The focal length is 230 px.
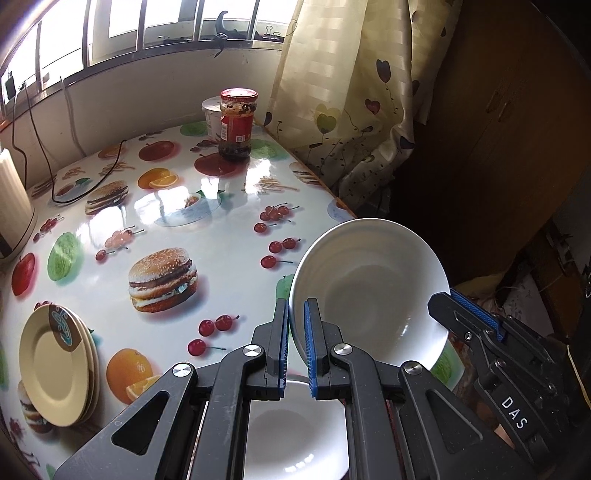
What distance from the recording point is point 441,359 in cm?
24.7

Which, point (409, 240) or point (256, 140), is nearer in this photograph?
point (409, 240)

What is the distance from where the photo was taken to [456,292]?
0.13 metres

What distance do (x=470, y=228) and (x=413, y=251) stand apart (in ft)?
2.76

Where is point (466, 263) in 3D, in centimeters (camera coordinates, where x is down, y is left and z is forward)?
(6.6, -73.1, 75.8)

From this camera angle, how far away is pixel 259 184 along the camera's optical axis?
1.236 feet

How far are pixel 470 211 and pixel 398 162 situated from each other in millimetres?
446

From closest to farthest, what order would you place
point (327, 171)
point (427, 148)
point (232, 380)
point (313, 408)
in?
point (232, 380) → point (313, 408) → point (327, 171) → point (427, 148)

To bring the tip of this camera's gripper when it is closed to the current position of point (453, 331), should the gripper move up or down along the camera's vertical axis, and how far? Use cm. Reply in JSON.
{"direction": "down", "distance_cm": 1.9}

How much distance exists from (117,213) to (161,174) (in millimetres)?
113

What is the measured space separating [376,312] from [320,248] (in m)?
0.07

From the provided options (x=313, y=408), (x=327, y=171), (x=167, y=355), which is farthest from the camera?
(x=327, y=171)

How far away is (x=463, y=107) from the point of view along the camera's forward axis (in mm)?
546

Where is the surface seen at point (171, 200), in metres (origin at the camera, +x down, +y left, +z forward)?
(-0.075, 0.193, 0.316)

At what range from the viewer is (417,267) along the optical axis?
148 millimetres

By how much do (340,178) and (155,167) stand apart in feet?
1.47

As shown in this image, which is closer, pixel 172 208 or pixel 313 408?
pixel 313 408

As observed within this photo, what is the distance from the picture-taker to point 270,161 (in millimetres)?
425

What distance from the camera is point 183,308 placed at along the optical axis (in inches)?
9.04

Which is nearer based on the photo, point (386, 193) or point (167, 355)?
point (167, 355)

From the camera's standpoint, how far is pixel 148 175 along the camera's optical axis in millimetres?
339

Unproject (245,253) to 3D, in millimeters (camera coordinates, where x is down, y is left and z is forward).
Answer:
(6, 63, 290)

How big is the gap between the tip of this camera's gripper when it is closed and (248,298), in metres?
0.14

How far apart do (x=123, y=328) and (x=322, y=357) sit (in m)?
0.24

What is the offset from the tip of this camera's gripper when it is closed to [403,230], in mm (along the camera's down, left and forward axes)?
(-47, -77, 15)

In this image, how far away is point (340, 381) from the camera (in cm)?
6.5

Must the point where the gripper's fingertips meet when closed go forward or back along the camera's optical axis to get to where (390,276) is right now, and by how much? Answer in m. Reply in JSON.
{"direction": "forward", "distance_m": 0.027}
